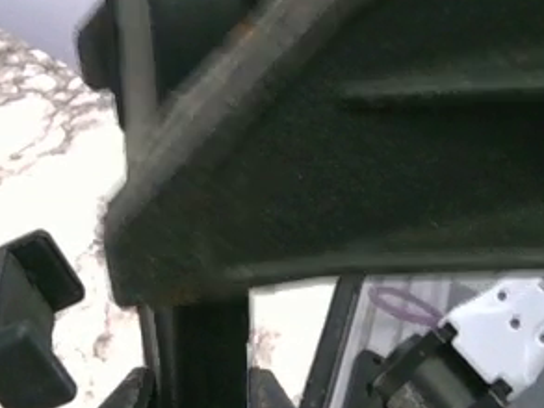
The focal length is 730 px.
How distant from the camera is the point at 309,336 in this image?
0.62m

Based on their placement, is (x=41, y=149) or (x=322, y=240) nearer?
(x=322, y=240)

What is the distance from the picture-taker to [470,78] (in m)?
0.09

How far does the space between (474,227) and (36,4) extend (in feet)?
2.43

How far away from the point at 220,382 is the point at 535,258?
0.168 feet

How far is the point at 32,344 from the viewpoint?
0.755ft

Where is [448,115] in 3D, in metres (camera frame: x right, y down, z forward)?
(0.021, -0.010, 0.089)

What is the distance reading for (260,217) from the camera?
3.53 inches

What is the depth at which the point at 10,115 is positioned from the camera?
0.66 m

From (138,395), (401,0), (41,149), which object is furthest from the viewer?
(41,149)

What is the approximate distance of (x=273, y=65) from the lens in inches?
3.20

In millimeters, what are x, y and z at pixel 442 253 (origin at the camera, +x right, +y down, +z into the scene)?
(22, 7, 95)

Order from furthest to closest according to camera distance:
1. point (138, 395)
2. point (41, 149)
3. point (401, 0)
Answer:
point (41, 149) → point (138, 395) → point (401, 0)

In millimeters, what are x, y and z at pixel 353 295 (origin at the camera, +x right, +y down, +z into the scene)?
(77, 87, 686)

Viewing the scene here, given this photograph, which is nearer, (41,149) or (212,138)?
(212,138)

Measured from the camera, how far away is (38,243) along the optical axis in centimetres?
28.3

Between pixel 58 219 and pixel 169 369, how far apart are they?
0.51 m

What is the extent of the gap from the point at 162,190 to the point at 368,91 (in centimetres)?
2.6

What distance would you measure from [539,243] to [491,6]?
0.03 meters

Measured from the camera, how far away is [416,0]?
0.271ft

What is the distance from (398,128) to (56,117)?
64.3 centimetres

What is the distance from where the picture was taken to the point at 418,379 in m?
0.46

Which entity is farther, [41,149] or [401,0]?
[41,149]
